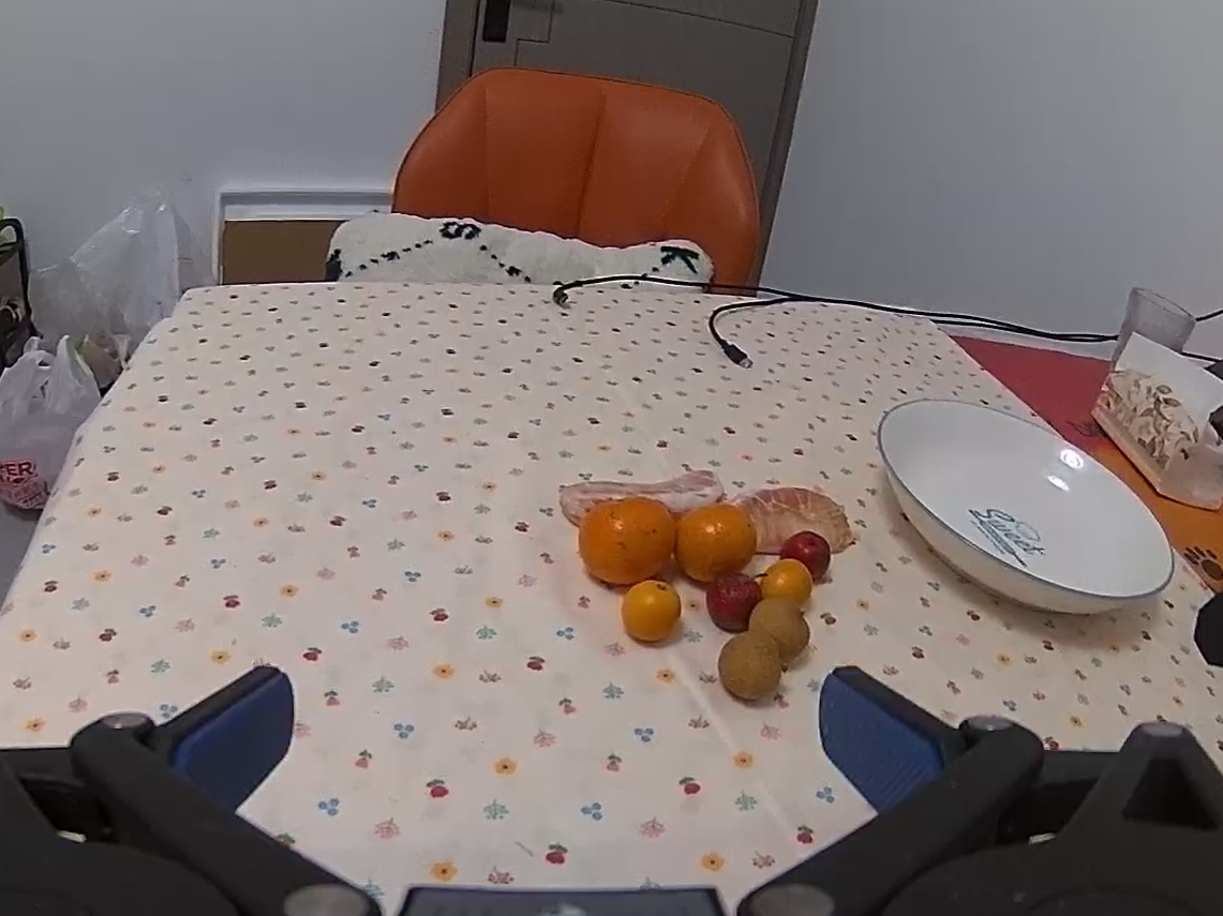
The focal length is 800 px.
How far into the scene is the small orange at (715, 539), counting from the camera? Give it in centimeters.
About 35.1 centimeters.

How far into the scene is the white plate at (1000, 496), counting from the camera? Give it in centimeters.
About 46.4 centimeters.

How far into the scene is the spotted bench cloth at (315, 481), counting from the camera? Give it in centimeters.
About 39.6 centimeters.

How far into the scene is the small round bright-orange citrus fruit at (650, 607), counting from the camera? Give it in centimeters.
About 32.4 centimeters.

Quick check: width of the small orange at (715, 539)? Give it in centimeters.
About 3.7 centimeters.

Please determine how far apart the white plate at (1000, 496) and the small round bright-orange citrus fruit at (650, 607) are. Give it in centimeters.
About 28.9 centimeters.

